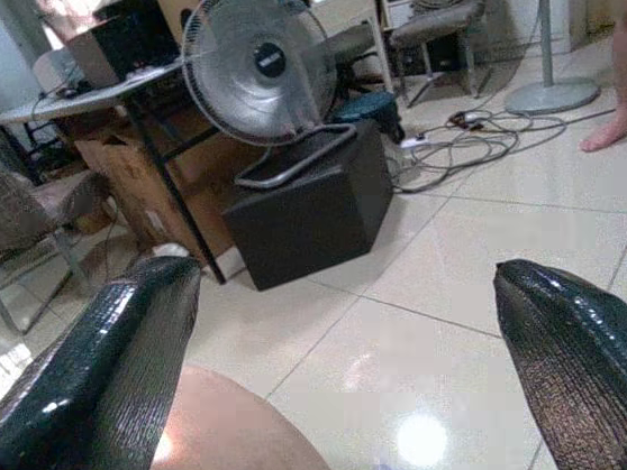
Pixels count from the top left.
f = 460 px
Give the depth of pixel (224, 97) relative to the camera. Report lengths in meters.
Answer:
About 1.165 metres.
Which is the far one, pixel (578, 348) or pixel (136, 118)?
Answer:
That would be pixel (136, 118).
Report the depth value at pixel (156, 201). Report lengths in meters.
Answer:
1.475 metres or so.
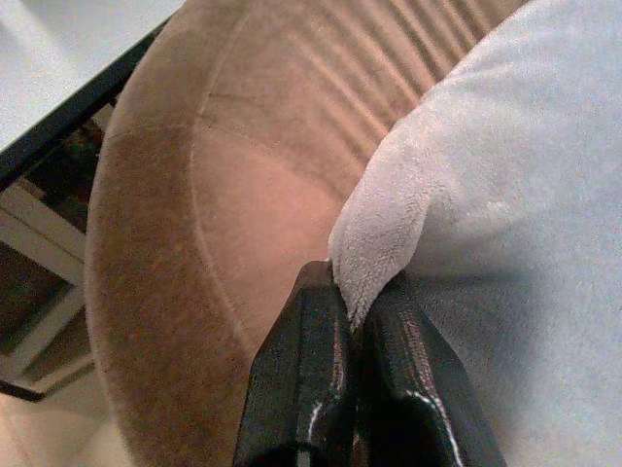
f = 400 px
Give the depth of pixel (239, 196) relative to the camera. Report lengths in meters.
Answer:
About 0.297 metres.
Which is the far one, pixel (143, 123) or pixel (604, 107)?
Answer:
That would be pixel (143, 123).
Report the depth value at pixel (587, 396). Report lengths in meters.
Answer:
0.083 metres or so.
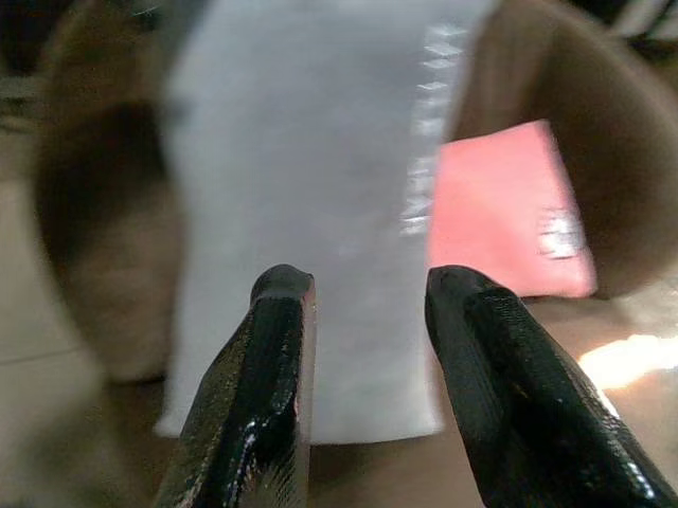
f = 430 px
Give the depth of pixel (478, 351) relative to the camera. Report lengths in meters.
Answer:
About 0.070 metres.
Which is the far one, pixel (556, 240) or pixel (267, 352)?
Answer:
That would be pixel (556, 240).
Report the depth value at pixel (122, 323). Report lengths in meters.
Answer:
0.378 metres or so.
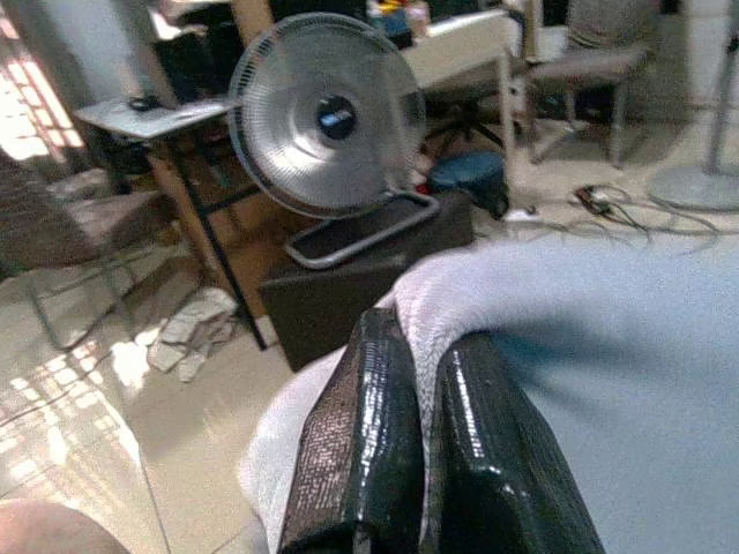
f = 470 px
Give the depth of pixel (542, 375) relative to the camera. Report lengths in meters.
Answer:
About 0.099 metres.
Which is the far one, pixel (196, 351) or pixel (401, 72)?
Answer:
That would be pixel (196, 351).
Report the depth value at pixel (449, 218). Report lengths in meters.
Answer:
1.149 metres or so.
